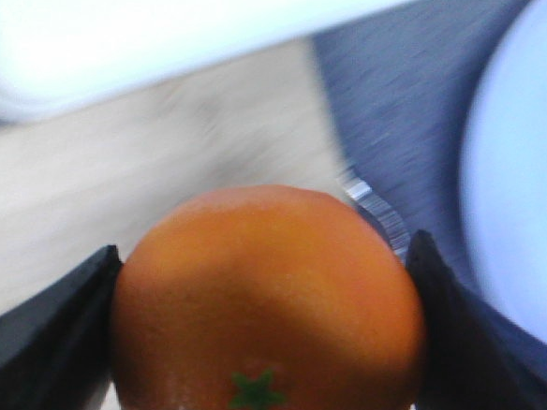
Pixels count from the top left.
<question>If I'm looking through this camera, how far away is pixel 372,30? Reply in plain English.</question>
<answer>In this image, the depth of pixel 372,30 is roughly 23.4 cm.</answer>
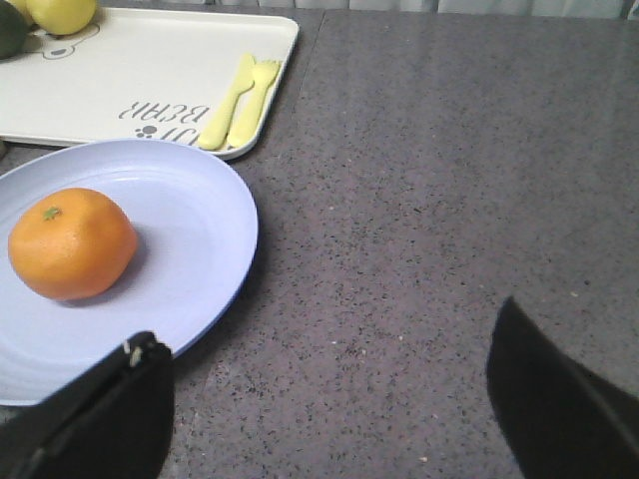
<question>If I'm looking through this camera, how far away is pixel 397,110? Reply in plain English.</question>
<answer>In this image, the depth of pixel 397,110 is roughly 47.7 cm.</answer>
